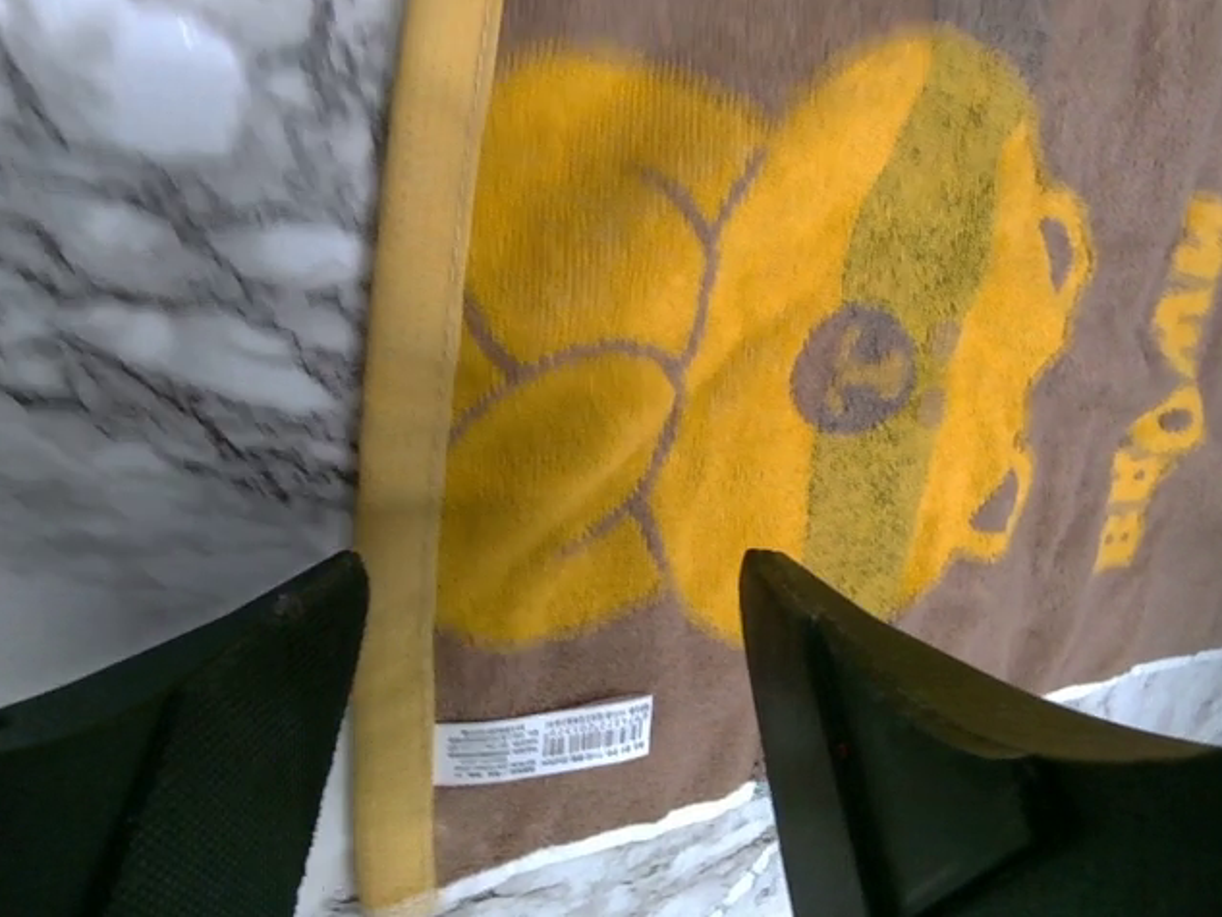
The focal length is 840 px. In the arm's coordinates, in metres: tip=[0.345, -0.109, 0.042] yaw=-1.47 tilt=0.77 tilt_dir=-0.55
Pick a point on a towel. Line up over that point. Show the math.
Towel: pixel (923, 309)
Where the gripper would land: (490, 523)
Error right in the picture ≈ 0.126 m
Error up in the picture ≈ 0.036 m
Picture right, in the arm's axes = (cos(yaw), sin(yaw)) = (cos(-1.47), sin(-1.47)) = (0.101, -0.995)
Picture up, in the arm's axes = (-sin(yaw), cos(yaw)) = (0.995, 0.101)
Move = error right × picture right + error up × picture up = 0.126 × (0.101, -0.995) + 0.036 × (0.995, 0.101) = (0.049, -0.122) m
Target = tip + move = (0.345, -0.109) + (0.049, -0.122) = (0.394, -0.231) m
Length of the move = √(0.049² + (-0.122)²) = 0.131 m
Lined up before the move (within 0.02 m)? 0.131 ≥ 0.02, so no
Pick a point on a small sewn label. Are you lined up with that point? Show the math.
Small sewn label: pixel (599, 734)
Where the gripper would land: (490, 523)
Error right in the picture ≈ 0.029 m
Error up in the picture ≈ -0.063 m
Picture right, in the arm's axes = (cos(yaw), sin(yaw)) = (cos(-1.47), sin(-1.47)) = (0.101, -0.995)
Picture up, in the arm's axes = (-sin(yaw), cos(yaw)) = (0.995, 0.101)
Move = error right × picture right + error up × picture up = 0.029 × (0.101, -0.995) + (-0.063) × (0.995, 0.101) = (-0.060, -0.035) m
Target = tip + move = (0.345, -0.109) + (-0.060, -0.035) = (0.285, -0.144) m
Length of the move = √((-0.060)² + (-0.035)²) = 0.069 m
Lined up (within 0.02 m)? 0.069 ≥ 0.02, so no
